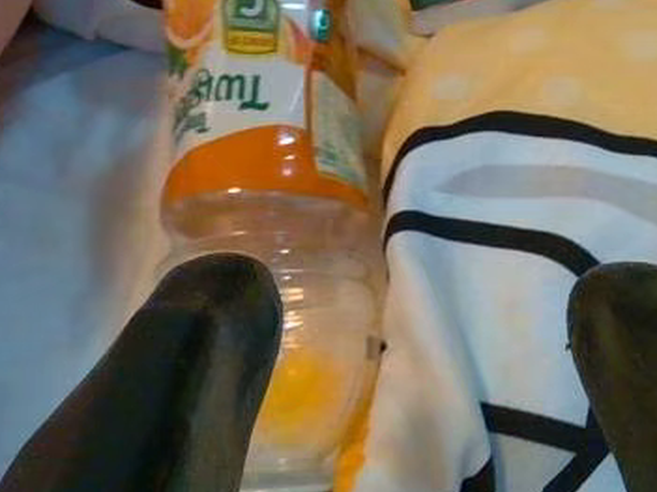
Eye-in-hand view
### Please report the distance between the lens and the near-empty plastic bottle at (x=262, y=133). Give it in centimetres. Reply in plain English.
Somewhere near 18.2 centimetres.

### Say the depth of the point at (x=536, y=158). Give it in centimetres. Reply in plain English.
The point at (x=536, y=158) sits about 18.9 centimetres away.

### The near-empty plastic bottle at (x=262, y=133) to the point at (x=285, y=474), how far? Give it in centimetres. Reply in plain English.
7.9 centimetres or so.

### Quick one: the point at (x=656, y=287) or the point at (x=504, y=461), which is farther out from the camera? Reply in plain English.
The point at (x=504, y=461) is further away.

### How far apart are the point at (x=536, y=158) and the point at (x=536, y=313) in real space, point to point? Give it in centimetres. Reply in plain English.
Somewhere around 4.1 centimetres.

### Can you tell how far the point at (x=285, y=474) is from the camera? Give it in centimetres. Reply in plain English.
Somewhere near 16.9 centimetres.

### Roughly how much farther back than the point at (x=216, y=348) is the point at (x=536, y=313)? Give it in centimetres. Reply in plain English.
9.5 centimetres.

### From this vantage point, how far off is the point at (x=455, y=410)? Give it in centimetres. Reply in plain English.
I'd say 16.7 centimetres.

